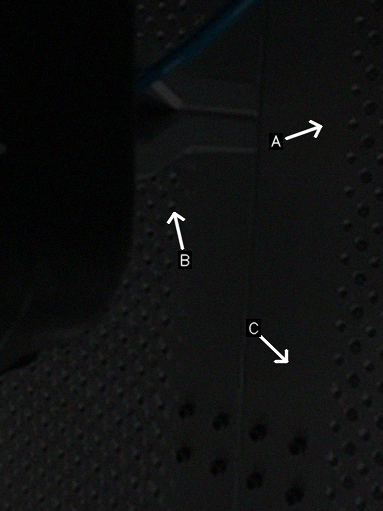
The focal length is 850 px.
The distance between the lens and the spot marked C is 53.2 centimetres.
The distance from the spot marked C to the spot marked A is 14.6 centimetres.
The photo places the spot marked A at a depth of 50.6 centimetres.
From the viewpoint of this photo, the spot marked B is 58.7 centimetres away.
